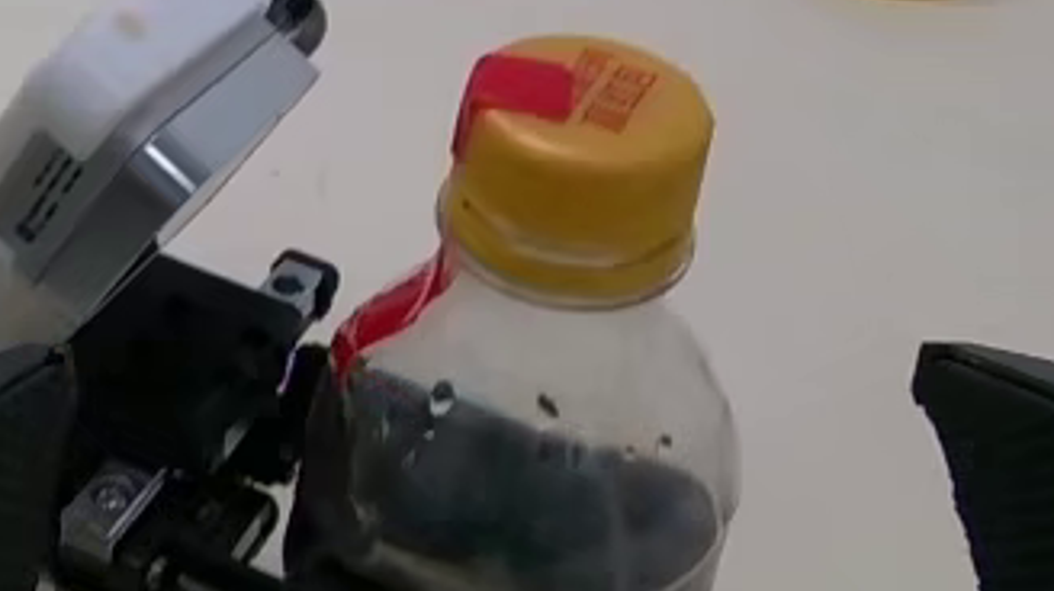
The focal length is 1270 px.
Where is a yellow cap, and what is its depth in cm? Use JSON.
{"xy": [576, 165], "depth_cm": 15.4}
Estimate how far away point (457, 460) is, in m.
0.183
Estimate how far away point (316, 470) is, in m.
0.206
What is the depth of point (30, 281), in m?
0.182
